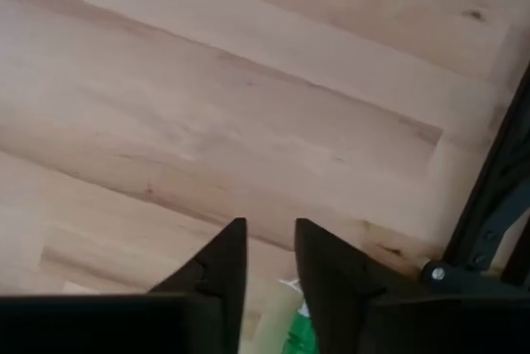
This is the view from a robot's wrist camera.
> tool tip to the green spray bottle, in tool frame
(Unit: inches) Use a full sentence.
The hand-frame displacement from the fingertips to the green spray bottle is 1.3 inches right, 5.8 inches down and 4.0 inches forward.
